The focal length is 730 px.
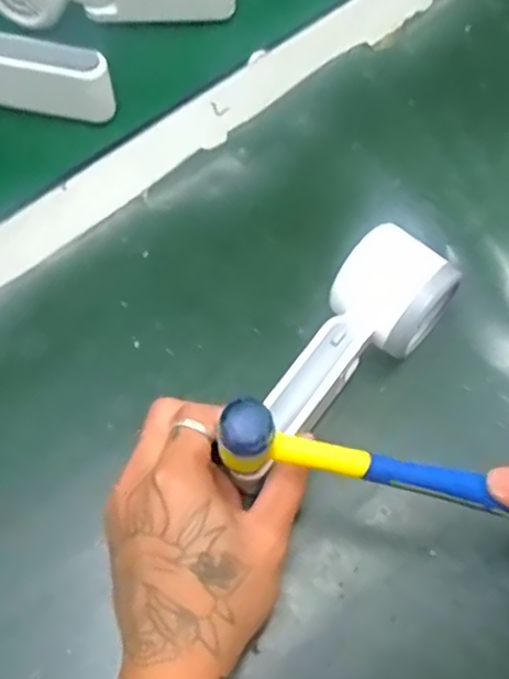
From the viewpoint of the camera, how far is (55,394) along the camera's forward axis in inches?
16.17

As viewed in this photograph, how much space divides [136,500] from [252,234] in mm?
196

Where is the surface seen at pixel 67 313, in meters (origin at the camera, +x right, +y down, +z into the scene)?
(-0.108, -0.014, 0.433)

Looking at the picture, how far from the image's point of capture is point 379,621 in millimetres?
363

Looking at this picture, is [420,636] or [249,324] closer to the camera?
[420,636]

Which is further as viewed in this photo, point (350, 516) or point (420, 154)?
point (420, 154)

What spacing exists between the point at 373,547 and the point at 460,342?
0.130 metres

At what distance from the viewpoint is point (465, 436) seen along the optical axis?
40.8cm

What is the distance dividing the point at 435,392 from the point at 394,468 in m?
0.108

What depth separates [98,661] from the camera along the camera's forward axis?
0.350 meters

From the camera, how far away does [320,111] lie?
488 millimetres

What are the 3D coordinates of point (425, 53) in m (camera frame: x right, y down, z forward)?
(0.115, -0.188, 0.515)

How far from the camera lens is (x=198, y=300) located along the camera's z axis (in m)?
0.440

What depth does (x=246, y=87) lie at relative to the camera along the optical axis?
508 mm

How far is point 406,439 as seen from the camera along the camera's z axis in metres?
0.411

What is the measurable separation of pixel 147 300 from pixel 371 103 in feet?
0.638

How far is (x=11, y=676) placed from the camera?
13.70 inches

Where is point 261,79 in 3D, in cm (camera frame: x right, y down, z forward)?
(0.5, -16.8, 51.1)

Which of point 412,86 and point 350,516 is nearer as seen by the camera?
point 350,516

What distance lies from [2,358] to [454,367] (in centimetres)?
25.7

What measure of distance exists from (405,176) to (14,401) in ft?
0.886

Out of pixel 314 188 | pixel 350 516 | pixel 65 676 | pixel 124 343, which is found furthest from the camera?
pixel 314 188

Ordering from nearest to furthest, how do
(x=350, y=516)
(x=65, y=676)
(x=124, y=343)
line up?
1. (x=65, y=676)
2. (x=350, y=516)
3. (x=124, y=343)
